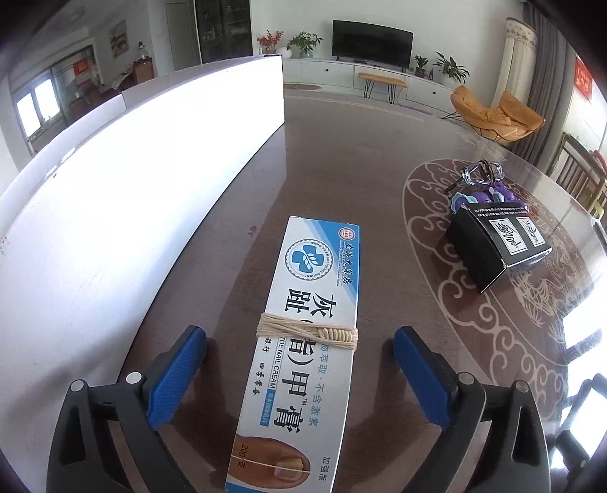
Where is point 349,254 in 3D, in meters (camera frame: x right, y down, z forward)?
(0.030, -0.003, 0.142)

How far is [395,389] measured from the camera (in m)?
0.11

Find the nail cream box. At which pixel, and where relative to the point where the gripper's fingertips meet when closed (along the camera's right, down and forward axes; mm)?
(303,341), offset (3, 5, -20)

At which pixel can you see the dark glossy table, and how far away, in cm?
(341,159), 24.7 cm

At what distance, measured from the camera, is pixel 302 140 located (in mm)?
272

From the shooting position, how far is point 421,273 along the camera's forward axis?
161 millimetres

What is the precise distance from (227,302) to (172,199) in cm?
7.9

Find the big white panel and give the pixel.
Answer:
[114,190]

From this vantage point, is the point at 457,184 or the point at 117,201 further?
the point at 457,184

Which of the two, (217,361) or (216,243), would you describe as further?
(216,243)

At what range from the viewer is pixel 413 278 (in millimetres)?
158

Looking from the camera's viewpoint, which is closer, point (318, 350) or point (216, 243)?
point (318, 350)

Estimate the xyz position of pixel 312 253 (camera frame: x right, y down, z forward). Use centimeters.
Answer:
(0.8, -0.3, 14.2)

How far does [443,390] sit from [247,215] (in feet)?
0.59

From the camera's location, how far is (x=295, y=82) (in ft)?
8.71

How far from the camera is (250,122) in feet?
0.71

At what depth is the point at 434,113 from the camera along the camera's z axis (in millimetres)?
2335

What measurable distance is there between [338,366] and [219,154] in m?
0.18

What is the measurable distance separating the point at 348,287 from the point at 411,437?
9.7 cm

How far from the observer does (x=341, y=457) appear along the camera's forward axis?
8.9 centimetres
